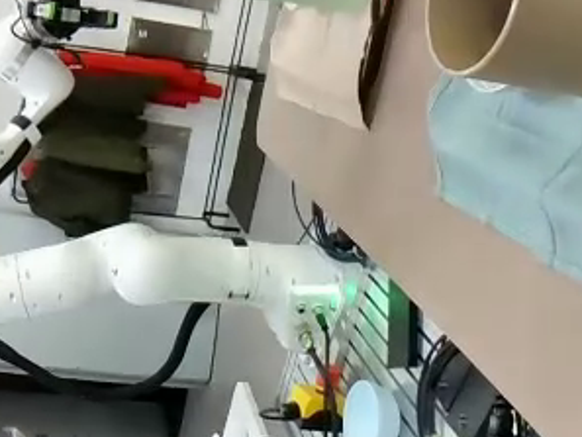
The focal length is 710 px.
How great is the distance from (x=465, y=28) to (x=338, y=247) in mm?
792

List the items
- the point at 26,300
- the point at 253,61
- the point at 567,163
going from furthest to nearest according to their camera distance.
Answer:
1. the point at 253,61
2. the point at 26,300
3. the point at 567,163

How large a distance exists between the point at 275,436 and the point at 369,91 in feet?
2.345

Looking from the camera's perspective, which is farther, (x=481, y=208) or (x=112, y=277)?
(x=112, y=277)

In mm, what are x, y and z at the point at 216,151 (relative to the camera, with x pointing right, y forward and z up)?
(-480, 4605, 436)

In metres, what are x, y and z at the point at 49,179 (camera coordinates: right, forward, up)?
(-1.404, 3.999, 0.240)

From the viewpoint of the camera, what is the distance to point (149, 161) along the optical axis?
4482 millimetres

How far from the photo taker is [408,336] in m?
0.951

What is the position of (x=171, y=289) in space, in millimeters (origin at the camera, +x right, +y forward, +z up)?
(-183, 1080, -108)

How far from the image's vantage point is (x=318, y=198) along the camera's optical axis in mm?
954

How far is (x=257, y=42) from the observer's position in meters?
4.477

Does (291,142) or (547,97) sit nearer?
(547,97)

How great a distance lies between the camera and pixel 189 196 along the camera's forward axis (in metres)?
4.642

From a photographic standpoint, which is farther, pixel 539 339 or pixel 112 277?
pixel 112 277

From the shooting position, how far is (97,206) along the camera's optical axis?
4066 millimetres

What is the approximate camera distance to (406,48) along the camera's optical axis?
2.471ft

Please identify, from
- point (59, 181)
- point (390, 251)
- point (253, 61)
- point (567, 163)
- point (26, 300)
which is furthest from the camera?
point (253, 61)

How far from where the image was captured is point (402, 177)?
736mm

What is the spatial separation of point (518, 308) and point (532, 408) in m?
0.078

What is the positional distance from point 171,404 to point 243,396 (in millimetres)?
4329

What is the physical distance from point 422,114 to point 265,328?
316.7cm

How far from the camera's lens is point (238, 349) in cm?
420.0

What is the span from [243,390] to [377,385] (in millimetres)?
564
